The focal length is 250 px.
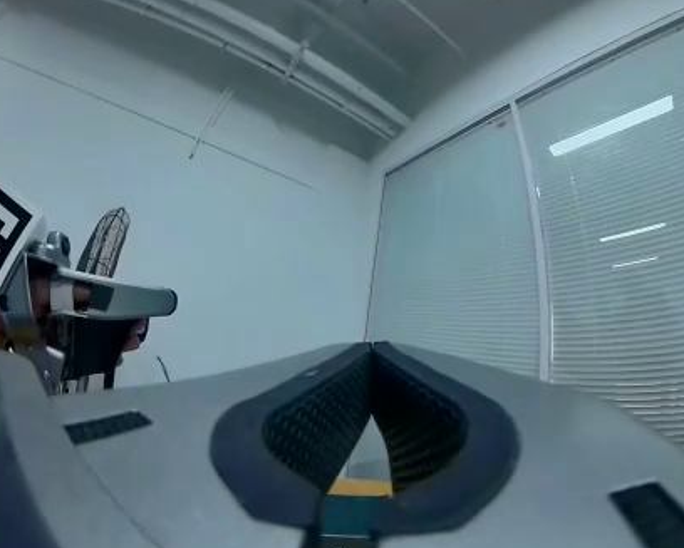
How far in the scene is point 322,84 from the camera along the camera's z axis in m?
1.565

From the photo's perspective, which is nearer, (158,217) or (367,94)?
(158,217)

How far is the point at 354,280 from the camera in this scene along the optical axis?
194.9cm

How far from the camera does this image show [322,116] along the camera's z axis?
2.097 metres

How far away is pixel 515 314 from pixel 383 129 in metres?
1.773

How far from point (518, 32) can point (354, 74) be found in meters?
1.619

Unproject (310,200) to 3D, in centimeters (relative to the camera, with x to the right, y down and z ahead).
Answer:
(-24.8, -56.1, 190.0)

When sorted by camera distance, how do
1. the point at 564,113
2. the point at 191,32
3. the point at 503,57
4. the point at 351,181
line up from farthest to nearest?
the point at 351,181 → the point at 191,32 → the point at 503,57 → the point at 564,113

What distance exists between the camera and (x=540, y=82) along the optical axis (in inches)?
31.61

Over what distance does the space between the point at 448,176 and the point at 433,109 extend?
690 mm

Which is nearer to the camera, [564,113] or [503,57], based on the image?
[564,113]

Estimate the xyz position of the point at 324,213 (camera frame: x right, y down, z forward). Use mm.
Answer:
(-143, -463, 1934)

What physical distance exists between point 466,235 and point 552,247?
0.437m

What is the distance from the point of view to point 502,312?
0.944m

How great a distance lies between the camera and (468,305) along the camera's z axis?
1097 millimetres

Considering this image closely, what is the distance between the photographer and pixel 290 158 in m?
1.874

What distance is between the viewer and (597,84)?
1.861 feet

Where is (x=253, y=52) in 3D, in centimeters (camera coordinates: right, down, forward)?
(-67.7, -149.0, 132.1)

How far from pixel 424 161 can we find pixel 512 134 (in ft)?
2.166

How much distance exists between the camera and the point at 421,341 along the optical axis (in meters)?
1.304

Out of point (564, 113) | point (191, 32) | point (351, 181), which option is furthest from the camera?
point (351, 181)

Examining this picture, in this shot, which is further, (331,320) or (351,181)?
(351,181)

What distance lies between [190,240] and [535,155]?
1.934 meters
